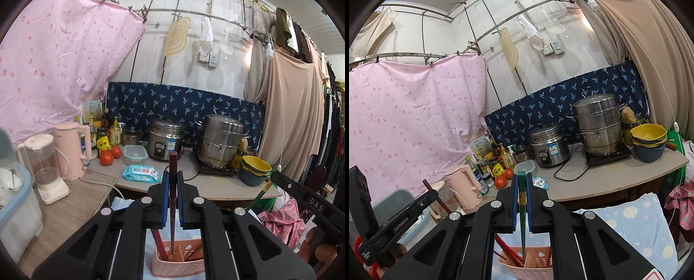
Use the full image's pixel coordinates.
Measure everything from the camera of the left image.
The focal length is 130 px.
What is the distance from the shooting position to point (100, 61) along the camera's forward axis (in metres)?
0.72

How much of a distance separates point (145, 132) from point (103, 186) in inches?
27.55

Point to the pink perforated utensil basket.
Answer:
[179,267]

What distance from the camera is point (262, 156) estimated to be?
103.1cm

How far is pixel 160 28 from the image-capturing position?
0.93 metres

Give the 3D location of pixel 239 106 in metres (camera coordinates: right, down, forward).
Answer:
(0.591, -0.300, 1.045)

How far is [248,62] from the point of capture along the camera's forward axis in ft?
3.39

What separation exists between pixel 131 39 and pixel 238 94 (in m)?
1.13

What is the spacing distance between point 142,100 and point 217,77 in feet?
2.32

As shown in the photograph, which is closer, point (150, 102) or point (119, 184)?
point (119, 184)

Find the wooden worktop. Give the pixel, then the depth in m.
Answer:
(71, 207), 0.328 m

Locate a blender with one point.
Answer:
(43,168)

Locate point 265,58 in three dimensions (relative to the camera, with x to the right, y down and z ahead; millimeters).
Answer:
(886, -777, 849)

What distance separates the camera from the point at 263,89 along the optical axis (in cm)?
95.2

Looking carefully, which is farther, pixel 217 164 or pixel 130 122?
pixel 130 122

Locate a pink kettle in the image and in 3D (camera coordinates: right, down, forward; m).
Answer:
(72, 148), at (-0.421, 0.039, 0.439)

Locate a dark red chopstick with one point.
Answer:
[173,194]

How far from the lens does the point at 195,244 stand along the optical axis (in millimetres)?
260

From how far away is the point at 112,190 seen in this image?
0.54 metres

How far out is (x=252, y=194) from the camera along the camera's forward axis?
65.3cm

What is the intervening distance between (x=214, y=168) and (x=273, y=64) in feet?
3.58

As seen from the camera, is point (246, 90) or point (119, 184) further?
point (246, 90)

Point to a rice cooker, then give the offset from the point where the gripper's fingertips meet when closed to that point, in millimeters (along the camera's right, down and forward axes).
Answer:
[167, 140], offset (-35, -31, 704)
